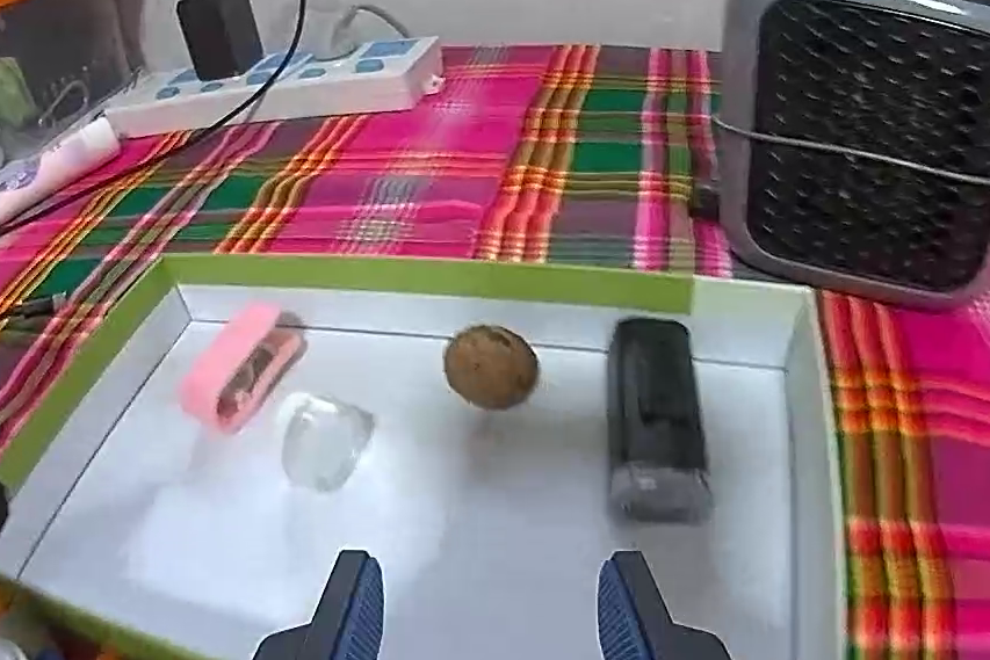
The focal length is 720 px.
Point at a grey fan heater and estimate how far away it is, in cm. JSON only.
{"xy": [879, 124], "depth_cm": 19.5}
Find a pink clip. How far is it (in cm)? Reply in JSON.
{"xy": [253, 349], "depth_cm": 23.0}
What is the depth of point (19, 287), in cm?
33.5
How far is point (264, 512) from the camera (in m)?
0.211
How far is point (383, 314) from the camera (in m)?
0.254
